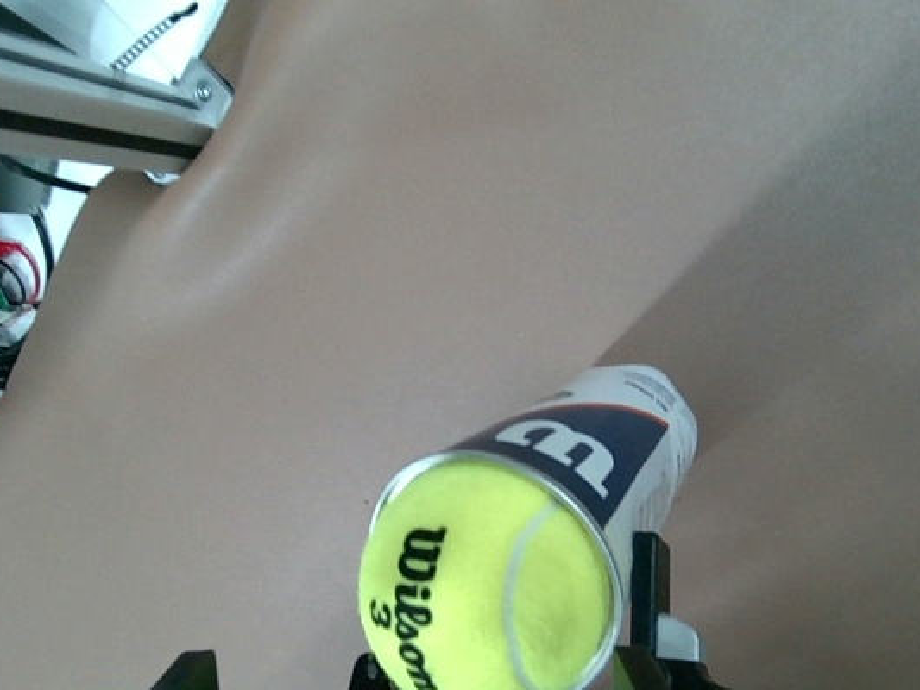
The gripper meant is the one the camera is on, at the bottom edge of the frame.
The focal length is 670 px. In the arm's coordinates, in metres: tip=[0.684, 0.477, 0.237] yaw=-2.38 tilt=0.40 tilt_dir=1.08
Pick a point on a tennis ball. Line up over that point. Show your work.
Tennis ball: at (485, 602)
Going straight down, the gripper lands at: (417, 659)
Gap right in the picture ≈ 0.017 m
Gap up in the picture ≈ 0.018 m
Picture right, in the arm's axes = (cos(yaw), sin(yaw)) = (cos(-2.38), sin(-2.38)) = (-0.724, -0.690)
Picture up, in the arm's axes = (-sin(yaw), cos(yaw)) = (0.690, -0.724)
Move = gap right × picture right + gap up × picture up = 0.017 × (-0.724, -0.690) + 0.018 × (0.690, -0.724) = (0.000, -0.025) m
Target = tip + move = (0.684, 0.477) + (0.000, -0.025) = (0.684, 0.452) m
Length of the move = √(0.000² + (-0.025)²) = 0.025 m
Already lined up (within 0.02 m)? 0.025 ≥ 0.02, so no
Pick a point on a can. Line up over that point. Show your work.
Can: at (608, 444)
Going straight down, the gripper lands at: (417, 659)
Gap right in the picture ≈ 0.032 m
Gap up in the picture ≈ 0.036 m
Picture right, in the arm's axes = (cos(yaw), sin(yaw)) = (cos(-2.38), sin(-2.38)) = (-0.724, -0.690)
Picture up, in the arm's axes = (-sin(yaw), cos(yaw)) = (0.690, -0.724)
Move = gap right × picture right + gap up × picture up = 0.032 × (-0.724, -0.690) + 0.036 × (0.690, -0.724) = (0.002, -0.048) m
Target = tip + move = (0.684, 0.477) + (0.002, -0.048) = (0.686, 0.429) m
Length of the move = √(0.002² + (-0.048)²) = 0.048 m
Already lined up (within 0.02 m)? 0.048 ≥ 0.02, so no
